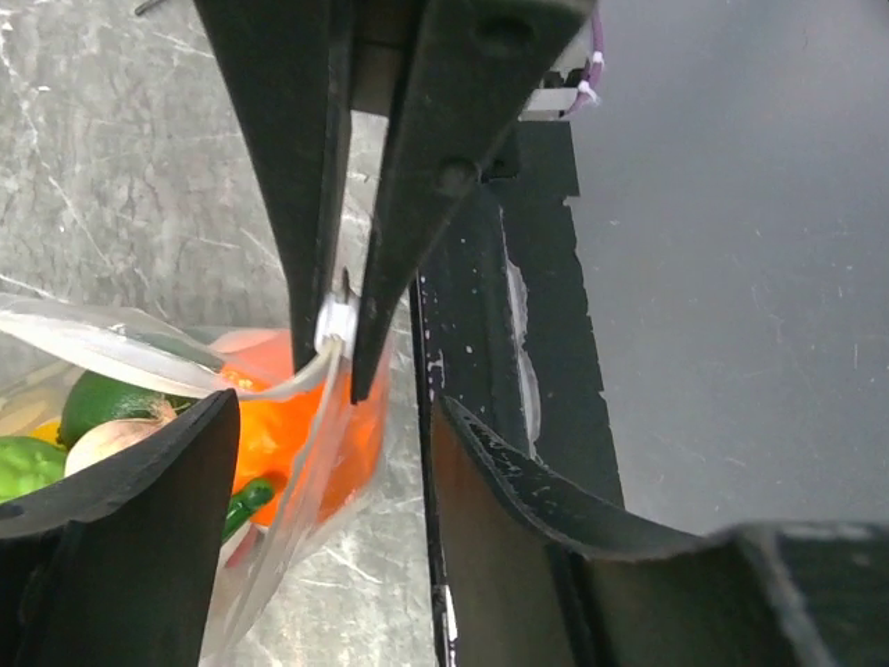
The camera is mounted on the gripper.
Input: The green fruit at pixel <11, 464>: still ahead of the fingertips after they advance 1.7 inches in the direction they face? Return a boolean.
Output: false
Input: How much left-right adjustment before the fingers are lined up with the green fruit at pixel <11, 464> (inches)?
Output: 4.7 inches left
